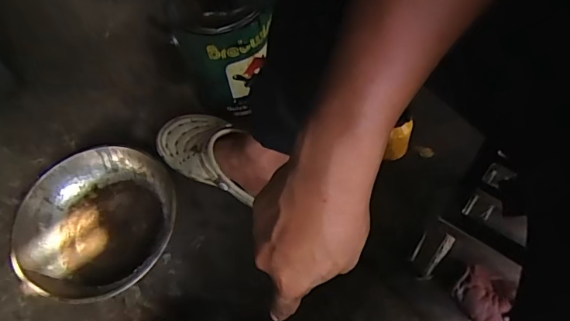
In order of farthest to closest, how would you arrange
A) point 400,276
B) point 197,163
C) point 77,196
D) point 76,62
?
1. point 76,62
2. point 77,196
3. point 197,163
4. point 400,276

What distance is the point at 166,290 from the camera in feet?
2.219

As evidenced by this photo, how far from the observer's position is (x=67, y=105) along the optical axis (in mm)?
939

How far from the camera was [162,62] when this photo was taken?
3.241 feet

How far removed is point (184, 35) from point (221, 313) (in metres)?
0.424

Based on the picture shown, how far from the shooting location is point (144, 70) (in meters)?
0.959

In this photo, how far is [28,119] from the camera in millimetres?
917

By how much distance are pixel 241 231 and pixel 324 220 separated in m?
0.467

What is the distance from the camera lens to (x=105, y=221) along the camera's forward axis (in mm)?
762

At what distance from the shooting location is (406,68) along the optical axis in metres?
0.256

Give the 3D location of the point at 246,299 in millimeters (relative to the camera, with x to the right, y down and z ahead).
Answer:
(-58, 209, 663)

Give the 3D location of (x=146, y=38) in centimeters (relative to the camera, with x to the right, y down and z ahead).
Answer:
(-32.6, -28.8, 104.1)

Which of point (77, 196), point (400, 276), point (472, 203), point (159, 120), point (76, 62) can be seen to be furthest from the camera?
point (76, 62)

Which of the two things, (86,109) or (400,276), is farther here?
(86,109)

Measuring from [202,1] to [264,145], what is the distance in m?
0.242

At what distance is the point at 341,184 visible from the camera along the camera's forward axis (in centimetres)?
26.8

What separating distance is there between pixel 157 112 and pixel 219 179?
0.284 meters

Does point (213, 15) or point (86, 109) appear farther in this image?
point (86, 109)

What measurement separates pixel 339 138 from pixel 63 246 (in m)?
0.645

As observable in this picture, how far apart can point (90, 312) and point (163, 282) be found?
12.2 cm

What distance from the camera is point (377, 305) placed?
2.035ft

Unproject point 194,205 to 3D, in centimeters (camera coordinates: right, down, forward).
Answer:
(-15.1, 7.6, 73.9)

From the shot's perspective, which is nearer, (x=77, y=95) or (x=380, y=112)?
(x=380, y=112)
